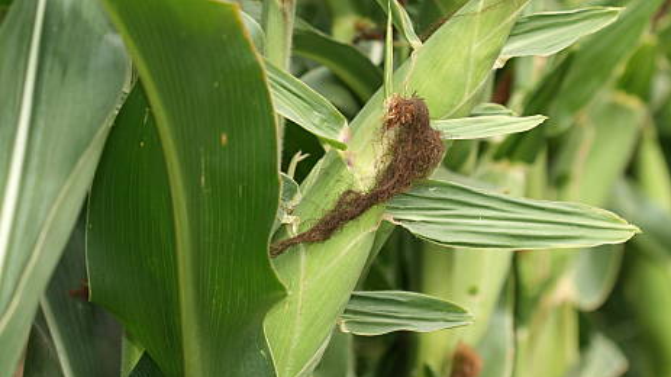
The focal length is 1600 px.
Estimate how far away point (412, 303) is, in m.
0.854
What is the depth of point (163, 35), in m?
0.724
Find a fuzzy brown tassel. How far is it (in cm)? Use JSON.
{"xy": [394, 174], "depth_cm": 80.9}
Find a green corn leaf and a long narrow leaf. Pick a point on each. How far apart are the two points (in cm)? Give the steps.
Green corn leaf: pixel (502, 219), depth ~ 81.7 cm
Long narrow leaf: pixel (306, 106), depth ~ 80.0 cm
Offset across the image ~ 11.4 cm
Depth offset = 81.7 - 80.0 = 1.7 cm
Straight-line distance = sqrt(offset across the image**2 + depth offset**2) = sqrt(11.4**2 + 1.7**2) = 11.5 cm
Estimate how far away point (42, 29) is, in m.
0.757
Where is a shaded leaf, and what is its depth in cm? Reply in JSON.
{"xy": [486, 126], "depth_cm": 81.2}
